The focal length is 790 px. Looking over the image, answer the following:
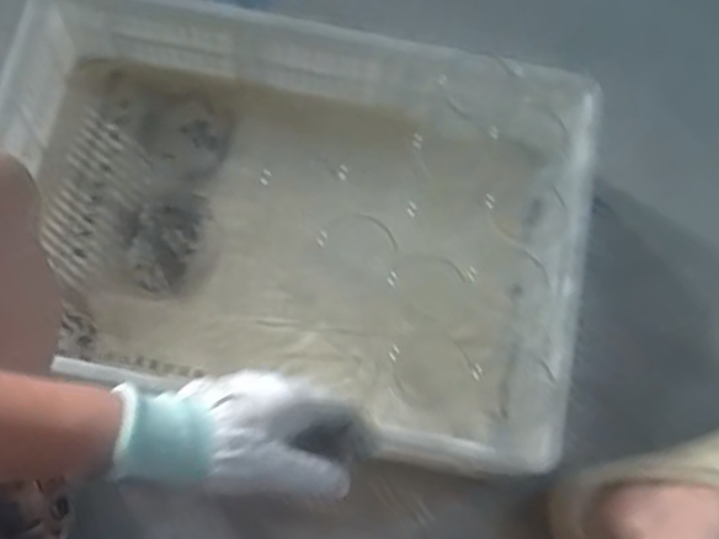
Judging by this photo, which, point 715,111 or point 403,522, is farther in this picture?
point 715,111

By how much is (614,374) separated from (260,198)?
1.448 feet

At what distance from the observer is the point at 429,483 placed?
79.0 centimetres

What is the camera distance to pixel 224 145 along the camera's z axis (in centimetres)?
91.2

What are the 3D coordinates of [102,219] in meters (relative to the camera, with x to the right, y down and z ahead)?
(-0.287, -0.056, 0.866)

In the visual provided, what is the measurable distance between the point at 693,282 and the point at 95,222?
68.3 cm

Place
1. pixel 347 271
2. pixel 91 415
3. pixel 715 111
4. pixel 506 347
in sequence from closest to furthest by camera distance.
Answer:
pixel 91 415
pixel 506 347
pixel 347 271
pixel 715 111

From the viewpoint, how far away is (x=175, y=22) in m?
0.857

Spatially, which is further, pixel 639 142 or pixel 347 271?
pixel 639 142

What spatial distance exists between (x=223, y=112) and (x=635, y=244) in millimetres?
499

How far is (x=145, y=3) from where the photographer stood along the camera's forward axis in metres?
0.841

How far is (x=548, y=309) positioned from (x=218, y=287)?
1.124 feet

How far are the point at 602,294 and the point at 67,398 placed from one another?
2.250 feet

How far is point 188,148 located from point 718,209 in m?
0.705

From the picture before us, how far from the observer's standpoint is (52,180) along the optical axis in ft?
2.853

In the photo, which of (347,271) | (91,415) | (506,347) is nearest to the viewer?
(91,415)

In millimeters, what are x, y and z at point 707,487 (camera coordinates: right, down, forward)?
(314, 200, 730)

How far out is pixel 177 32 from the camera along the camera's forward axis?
34.23 inches

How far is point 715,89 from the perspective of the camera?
1103mm

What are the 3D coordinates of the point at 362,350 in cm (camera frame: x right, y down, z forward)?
(0.2, 8.6, 83.6)

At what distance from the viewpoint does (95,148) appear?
0.892m

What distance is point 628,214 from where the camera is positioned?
94.0 centimetres
